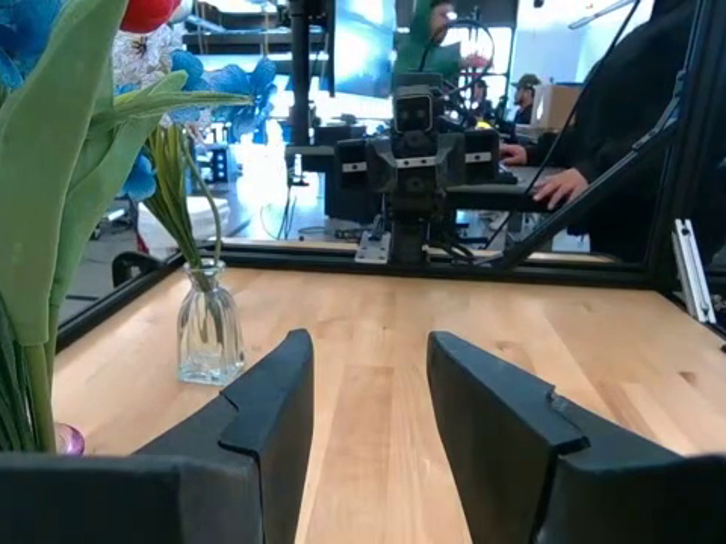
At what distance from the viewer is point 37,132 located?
104mm

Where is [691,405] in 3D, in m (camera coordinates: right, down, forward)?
(0.288, 0.118, 0.446)

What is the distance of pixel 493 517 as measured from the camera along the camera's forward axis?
0.254ft

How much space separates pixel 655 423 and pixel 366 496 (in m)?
0.26

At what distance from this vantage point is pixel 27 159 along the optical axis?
0.349ft

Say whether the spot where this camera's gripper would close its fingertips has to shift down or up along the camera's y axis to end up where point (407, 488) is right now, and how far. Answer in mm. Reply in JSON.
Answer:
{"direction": "down", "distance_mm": 128}

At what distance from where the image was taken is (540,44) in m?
4.30

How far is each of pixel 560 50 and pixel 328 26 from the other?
3.79 m

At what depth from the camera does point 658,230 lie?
2.363ft

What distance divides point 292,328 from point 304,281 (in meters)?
0.17

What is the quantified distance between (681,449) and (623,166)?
43.6cm

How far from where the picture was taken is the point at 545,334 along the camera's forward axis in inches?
22.67

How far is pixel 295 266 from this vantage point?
77.5cm

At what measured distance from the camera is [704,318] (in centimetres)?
64.1

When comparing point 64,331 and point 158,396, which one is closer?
point 158,396

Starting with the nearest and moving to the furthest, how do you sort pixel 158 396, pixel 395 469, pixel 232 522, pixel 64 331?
pixel 232 522 < pixel 395 469 < pixel 158 396 < pixel 64 331

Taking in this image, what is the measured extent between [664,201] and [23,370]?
78.2 cm

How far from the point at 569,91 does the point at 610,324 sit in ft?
6.94

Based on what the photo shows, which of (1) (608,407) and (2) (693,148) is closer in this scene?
(1) (608,407)

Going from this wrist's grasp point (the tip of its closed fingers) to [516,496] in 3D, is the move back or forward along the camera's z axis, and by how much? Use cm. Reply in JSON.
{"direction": "back", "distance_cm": 4.0}

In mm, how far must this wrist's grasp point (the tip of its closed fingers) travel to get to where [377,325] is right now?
480

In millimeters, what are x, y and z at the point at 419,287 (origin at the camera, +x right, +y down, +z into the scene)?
(80, 23, 715)

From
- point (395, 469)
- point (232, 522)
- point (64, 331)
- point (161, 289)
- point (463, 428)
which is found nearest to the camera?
point (232, 522)

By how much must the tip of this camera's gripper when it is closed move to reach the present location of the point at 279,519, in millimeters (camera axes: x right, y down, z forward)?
(-15, 16, -40)

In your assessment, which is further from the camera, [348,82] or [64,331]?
[348,82]

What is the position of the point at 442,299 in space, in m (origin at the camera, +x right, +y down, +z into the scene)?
(0.106, 0.038, 0.671)

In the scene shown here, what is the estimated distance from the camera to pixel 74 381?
17.26 inches
